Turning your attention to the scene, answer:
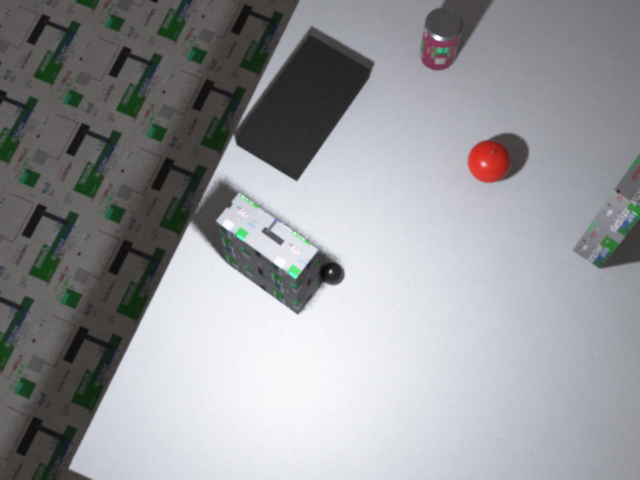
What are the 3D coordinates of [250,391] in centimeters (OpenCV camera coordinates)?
(-11.6, 25.3, 193.9)

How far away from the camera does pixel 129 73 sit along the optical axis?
304.3 cm

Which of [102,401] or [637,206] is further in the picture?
[102,401]

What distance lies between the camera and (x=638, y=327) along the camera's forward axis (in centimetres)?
197.6

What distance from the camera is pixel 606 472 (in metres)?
1.898

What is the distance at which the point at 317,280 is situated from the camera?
193.8 centimetres

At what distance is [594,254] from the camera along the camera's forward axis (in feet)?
6.473

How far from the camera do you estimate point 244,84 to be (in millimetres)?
3034

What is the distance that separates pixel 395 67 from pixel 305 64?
16.9 centimetres

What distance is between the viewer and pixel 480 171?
2008 mm

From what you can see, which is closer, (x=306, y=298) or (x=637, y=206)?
(x=637, y=206)

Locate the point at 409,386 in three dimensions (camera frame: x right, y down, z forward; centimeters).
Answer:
(15.0, 24.5, 194.2)

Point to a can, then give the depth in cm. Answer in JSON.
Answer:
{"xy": [440, 38], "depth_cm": 201.5}

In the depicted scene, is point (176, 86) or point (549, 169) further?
point (176, 86)

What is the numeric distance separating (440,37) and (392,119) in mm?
176

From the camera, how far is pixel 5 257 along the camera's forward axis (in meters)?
2.882

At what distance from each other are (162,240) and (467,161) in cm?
108.8

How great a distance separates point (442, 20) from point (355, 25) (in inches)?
7.86

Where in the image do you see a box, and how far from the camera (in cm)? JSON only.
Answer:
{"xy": [302, 107], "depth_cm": 206.5}
